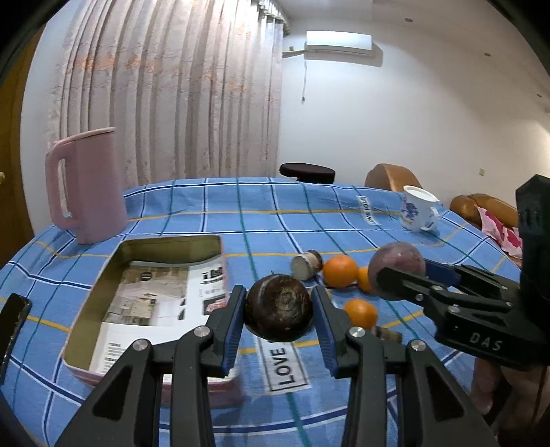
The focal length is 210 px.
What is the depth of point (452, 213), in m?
0.456
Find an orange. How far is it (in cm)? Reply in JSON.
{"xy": [340, 270], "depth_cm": 25.1}
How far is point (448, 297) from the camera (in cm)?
8.9
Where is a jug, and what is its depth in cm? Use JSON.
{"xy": [96, 205], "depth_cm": 28.5}
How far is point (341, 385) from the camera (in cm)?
14.2
